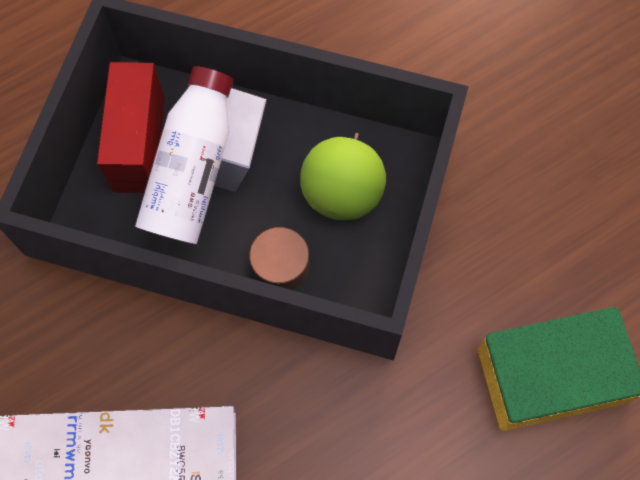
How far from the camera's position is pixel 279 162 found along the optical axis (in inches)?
28.62

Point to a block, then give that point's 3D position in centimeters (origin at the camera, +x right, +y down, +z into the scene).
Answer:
(131, 126), at (-14.3, -8.6, 67.9)

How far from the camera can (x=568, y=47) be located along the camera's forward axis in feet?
2.520

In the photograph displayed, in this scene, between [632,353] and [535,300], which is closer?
[632,353]

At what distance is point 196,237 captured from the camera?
0.628m

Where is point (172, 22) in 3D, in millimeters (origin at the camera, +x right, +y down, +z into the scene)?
(-114, -168, 690)

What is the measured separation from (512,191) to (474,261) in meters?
0.069

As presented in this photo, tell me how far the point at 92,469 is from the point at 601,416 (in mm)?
369

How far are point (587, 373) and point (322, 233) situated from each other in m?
0.225

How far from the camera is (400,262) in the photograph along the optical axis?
69.6 centimetres

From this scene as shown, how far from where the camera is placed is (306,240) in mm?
703

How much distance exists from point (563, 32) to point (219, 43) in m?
0.301

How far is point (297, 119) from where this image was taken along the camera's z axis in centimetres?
74.1

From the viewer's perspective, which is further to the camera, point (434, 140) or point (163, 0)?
point (163, 0)

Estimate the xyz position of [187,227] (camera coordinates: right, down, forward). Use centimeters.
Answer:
(-9.1, -0.9, 61.6)

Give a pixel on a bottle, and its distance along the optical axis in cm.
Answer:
(188, 158), 61.1 cm

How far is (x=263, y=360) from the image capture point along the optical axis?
67.2cm

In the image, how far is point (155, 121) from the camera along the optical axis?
2.334 ft

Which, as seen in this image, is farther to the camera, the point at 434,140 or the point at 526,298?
the point at 434,140
